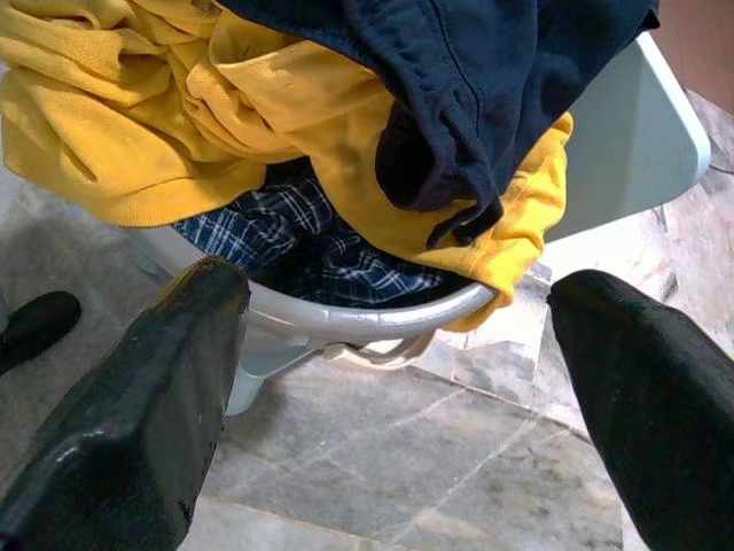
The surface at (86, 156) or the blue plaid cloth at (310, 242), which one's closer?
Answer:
the surface at (86, 156)
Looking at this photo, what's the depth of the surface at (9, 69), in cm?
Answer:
19.6 cm
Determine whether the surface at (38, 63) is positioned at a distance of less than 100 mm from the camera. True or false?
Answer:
false
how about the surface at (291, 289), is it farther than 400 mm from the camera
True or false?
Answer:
false
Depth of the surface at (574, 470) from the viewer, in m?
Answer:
0.971 m
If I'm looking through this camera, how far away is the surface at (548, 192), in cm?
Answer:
32.9 cm
